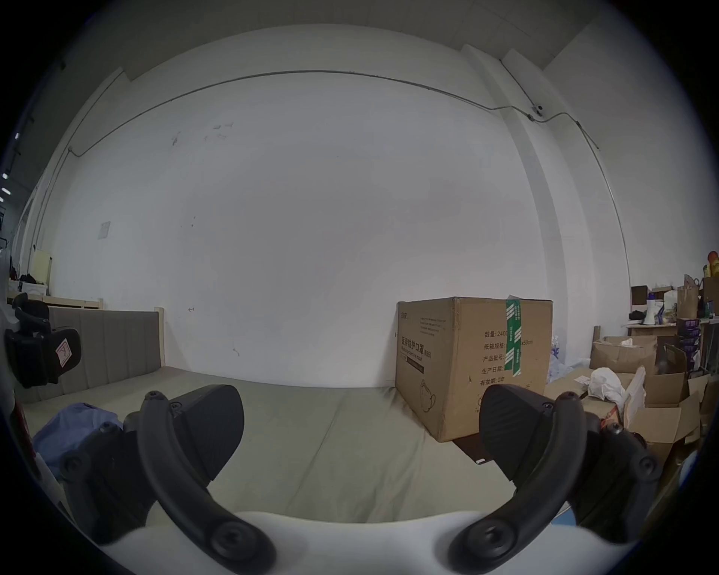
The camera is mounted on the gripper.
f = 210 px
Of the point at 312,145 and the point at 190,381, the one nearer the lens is the point at 190,381.
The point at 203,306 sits 1059mm from the camera.
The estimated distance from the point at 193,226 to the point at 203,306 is 544mm.
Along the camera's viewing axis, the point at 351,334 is 1163mm out.
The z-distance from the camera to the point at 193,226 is 1089mm.
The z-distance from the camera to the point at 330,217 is 1214mm.
